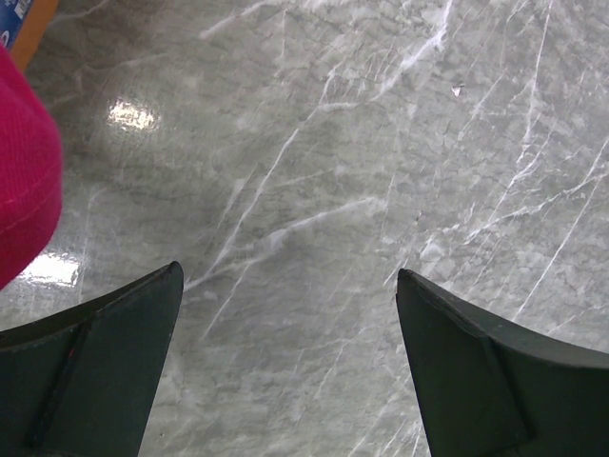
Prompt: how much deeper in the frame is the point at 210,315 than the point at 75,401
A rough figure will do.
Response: approximately 162 mm

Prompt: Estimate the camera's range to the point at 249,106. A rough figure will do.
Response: approximately 230 mm

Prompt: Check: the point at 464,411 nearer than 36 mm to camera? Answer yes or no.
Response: no

